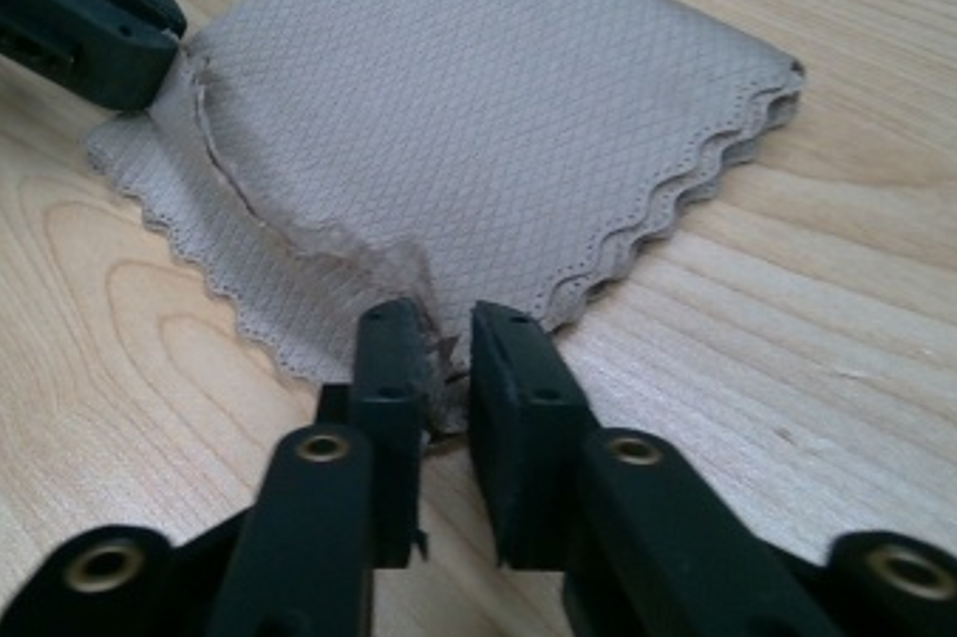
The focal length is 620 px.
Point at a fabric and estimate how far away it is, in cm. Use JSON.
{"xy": [437, 148], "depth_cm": 12.6}
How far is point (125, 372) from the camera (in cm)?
13.0
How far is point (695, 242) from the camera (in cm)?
12.4
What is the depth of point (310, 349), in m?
0.110
